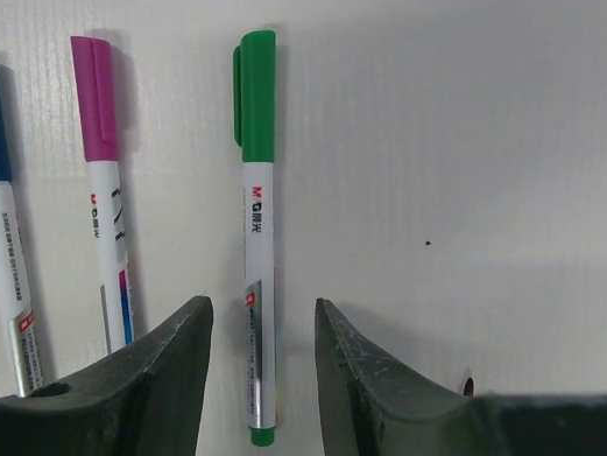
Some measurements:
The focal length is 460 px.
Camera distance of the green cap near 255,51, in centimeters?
14.4 centimeters from the camera.

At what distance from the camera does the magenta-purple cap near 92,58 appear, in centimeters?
14.7 centimeters, roughly.

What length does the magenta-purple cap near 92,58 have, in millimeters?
Roughly 39 millimeters at its longest.

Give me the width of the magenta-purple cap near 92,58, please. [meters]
Something like 0.011 meters.

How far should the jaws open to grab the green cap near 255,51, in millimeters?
I'd put it at 14 millimeters.

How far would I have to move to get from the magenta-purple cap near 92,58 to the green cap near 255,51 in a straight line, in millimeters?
It's about 53 millimeters.

